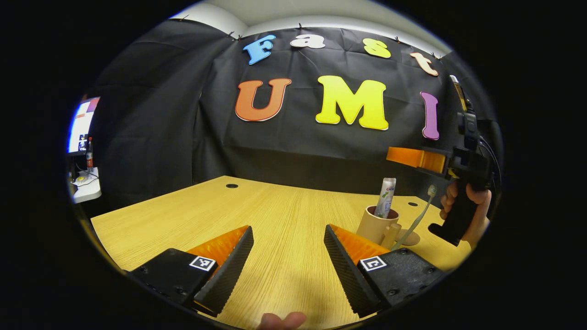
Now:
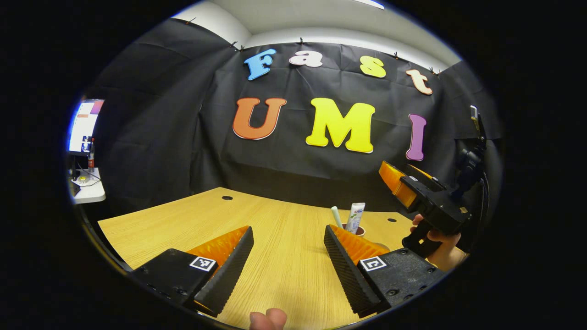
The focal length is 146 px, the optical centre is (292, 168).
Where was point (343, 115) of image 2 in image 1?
[353, 92]
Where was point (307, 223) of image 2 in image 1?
[323, 209]
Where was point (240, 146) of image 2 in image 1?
[244, 129]
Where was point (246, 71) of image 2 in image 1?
[245, 56]
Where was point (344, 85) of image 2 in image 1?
[350, 63]
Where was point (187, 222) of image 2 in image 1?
[184, 212]
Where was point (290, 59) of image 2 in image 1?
[290, 42]
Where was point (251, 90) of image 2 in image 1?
[252, 74]
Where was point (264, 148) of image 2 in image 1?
[270, 129]
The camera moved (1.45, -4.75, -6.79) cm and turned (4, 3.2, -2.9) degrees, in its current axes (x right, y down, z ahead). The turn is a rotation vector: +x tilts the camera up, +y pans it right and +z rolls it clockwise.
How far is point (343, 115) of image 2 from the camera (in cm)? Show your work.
Match in image 1: (353, 92)
Lens distortion: too large to triangulate
Depth by eye: about 68.7 cm
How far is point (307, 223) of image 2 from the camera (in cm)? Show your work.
Match in image 1: (323, 209)
Lens distortion: too large to triangulate
Depth by eye: about 50.5 cm
